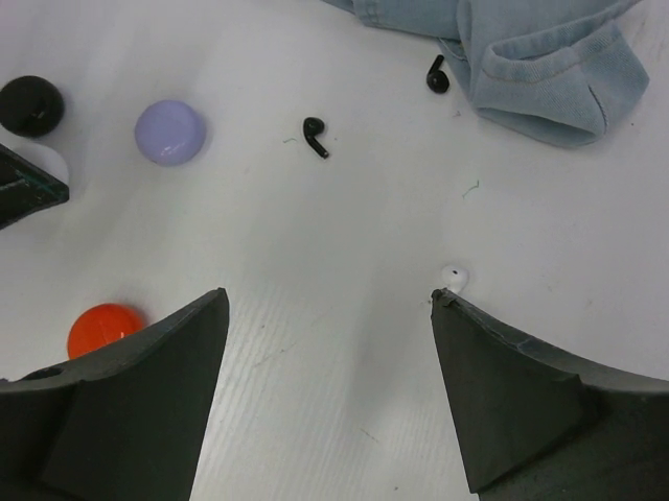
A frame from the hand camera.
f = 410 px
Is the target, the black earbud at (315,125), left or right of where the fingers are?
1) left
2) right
1)
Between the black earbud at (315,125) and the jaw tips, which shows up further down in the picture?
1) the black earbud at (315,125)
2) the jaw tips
2)
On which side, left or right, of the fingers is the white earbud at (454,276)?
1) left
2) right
2)
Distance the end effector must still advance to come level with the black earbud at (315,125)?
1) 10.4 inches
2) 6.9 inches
2)
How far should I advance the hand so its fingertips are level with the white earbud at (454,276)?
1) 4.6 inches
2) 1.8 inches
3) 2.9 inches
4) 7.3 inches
3)
